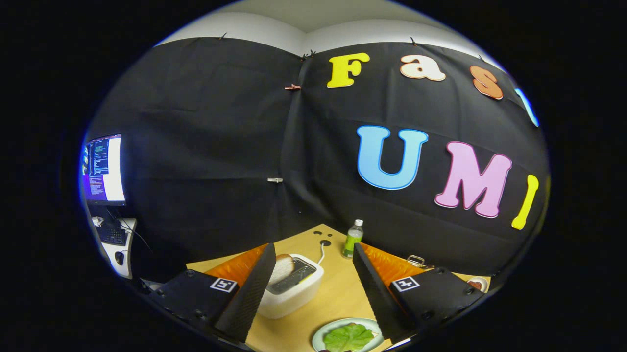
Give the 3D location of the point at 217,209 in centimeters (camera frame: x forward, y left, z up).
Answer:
(76.9, 56.7, -17.9)

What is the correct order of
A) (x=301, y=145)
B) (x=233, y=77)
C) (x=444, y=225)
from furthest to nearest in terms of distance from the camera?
1. (x=301, y=145)
2. (x=233, y=77)
3. (x=444, y=225)

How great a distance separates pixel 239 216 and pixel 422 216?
98.5cm

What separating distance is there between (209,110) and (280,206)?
2.784ft

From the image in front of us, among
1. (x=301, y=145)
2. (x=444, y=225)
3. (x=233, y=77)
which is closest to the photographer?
(x=444, y=225)

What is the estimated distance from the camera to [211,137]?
667 mm

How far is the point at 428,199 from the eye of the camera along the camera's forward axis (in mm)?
556

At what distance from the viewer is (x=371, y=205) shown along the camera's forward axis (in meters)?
0.74

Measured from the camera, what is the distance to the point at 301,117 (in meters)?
0.99

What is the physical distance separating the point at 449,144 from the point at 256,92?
3.464 ft

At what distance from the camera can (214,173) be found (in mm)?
726

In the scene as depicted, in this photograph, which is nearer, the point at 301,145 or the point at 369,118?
the point at 369,118

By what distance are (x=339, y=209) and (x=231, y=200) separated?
2.046 feet

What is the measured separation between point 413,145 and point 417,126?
9.8 centimetres

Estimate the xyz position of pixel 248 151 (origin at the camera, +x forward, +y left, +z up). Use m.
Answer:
(0.859, 0.404, 0.205)

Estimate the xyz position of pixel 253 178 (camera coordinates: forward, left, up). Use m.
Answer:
(0.919, 0.391, 0.026)

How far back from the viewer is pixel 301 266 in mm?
358

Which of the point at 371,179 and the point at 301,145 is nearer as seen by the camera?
the point at 371,179

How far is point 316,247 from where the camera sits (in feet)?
2.23

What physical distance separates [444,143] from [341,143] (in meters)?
0.52

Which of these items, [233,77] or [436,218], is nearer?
[436,218]

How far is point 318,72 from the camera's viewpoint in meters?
0.85

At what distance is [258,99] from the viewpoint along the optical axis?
0.80 metres
